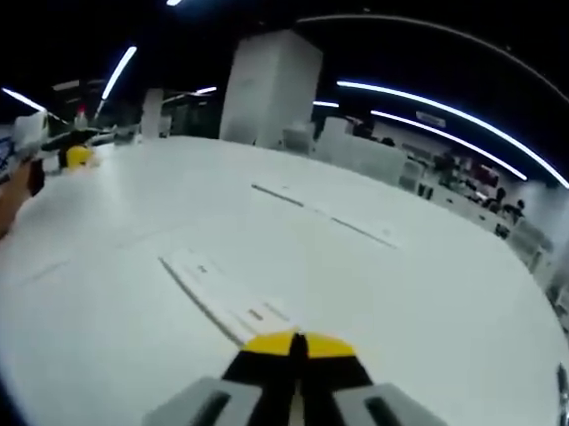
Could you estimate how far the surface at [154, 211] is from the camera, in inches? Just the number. 9.2
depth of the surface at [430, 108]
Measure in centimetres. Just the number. 311.3
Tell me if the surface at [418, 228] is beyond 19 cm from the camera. yes
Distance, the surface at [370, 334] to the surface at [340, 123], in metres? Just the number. 2.636
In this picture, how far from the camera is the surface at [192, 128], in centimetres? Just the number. 438.7
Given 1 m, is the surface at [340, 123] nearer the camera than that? no
